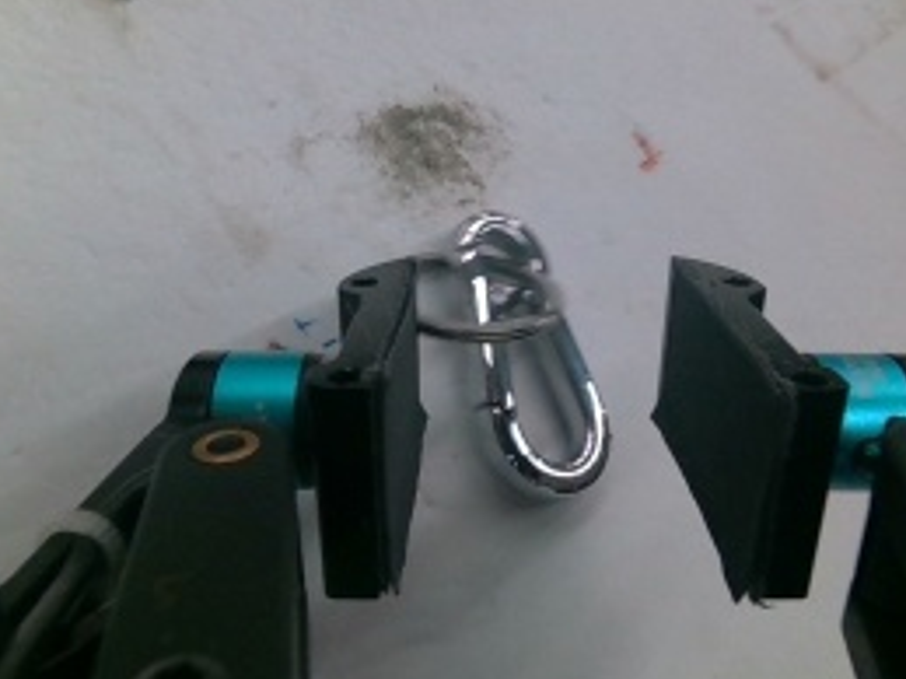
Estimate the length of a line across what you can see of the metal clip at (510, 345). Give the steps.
Real size: about 5.1 cm
Opposite edges: (456, 237), (581, 488)
Apparent size = sqrt((581 - 456)^2 + (488 - 237)^2) = 280 px
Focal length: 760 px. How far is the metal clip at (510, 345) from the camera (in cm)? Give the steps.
Depth = focal length * real size / apparent size = 760 * 5.1 / 280 = 13.8 cm
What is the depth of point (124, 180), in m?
0.119
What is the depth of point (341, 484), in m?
0.076
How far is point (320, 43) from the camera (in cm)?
14.9
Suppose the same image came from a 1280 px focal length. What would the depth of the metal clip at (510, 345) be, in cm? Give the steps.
Depth = focal length * real size / apparent size = 1280 * 5.1 / 280 = 23.3 cm
